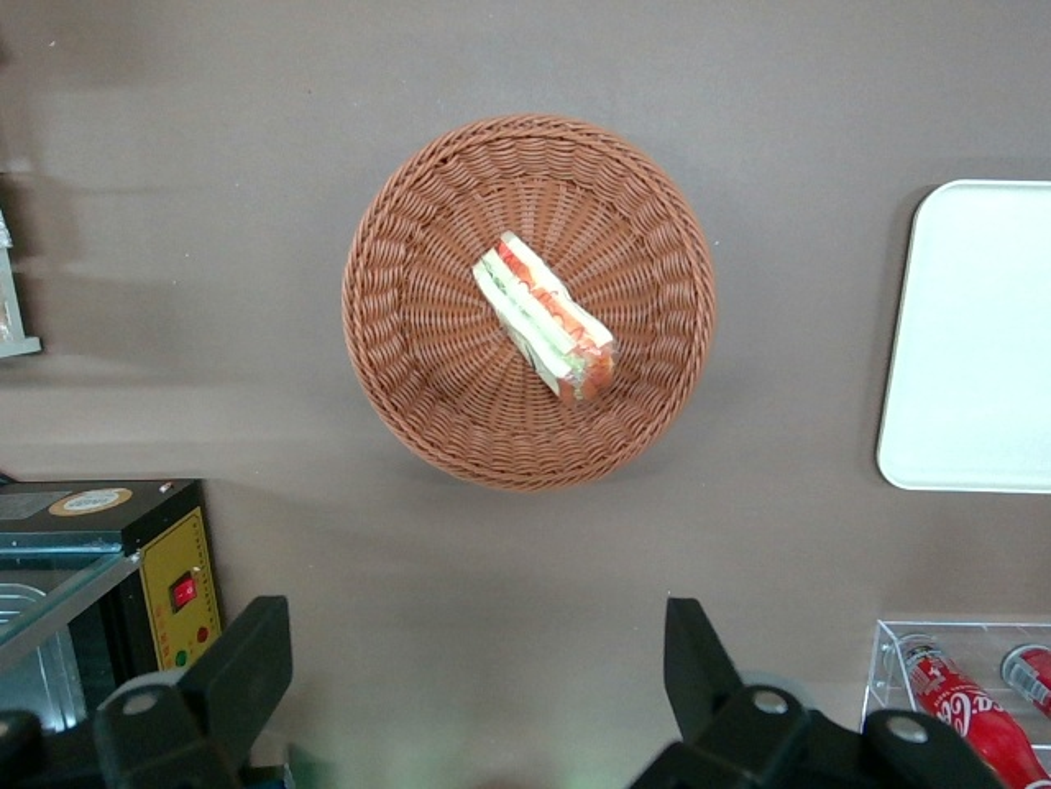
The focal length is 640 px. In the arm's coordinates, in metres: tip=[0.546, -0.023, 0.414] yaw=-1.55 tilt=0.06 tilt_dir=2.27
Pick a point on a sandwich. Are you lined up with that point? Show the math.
Sandwich: pixel (544, 316)
Going straight down, the gripper lands at: (534, 371)
Offset right in the picture ≈ 0.010 m
Offset up in the picture ≈ 0.053 m
Picture right, in the arm's axes = (cos(yaw), sin(yaw)) = (cos(-1.55), sin(-1.55)) = (0.021, -1.000)
Picture up, in the arm's axes = (-sin(yaw), cos(yaw)) = (1.000, 0.021)
Move = offset right × picture right + offset up × picture up = 0.010 × (0.021, -1.000) + 0.053 × (1.000, 0.021) = (0.053, -0.009) m
Goal = tip + move = (0.546, -0.023) + (0.053, -0.009) = (0.599, -0.032) m
Distance to move = √(0.053² + (-0.009)²) = 0.054 m
Lined up (within 0.02 m)? 0.054 ≥ 0.02, so no
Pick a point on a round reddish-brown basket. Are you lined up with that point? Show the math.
Round reddish-brown basket: pixel (413, 346)
Going straight down, the gripper lands at: (534, 371)
Offset right in the picture ≈ -0.105 m
Offset up in the picture ≈ 0.022 m
Picture right, in the arm's axes = (cos(yaw), sin(yaw)) = (cos(-1.55), sin(-1.55)) = (0.021, -1.000)
Picture up, in the arm's axes = (-sin(yaw), cos(yaw)) = (1.000, 0.021)
Move = offset right × picture right + offset up × picture up = -0.105 × (0.021, -1.000) + 0.022 × (1.000, 0.021) = (0.020, 0.105) m
Goal = tip + move = (0.546, -0.023) + (0.020, 0.105) = (0.566, 0.082) m
Distance to move = √(0.020² + 0.105²) = 0.107 m
Lined up (within 0.02 m)? 0.107 ≥ 0.02, so no
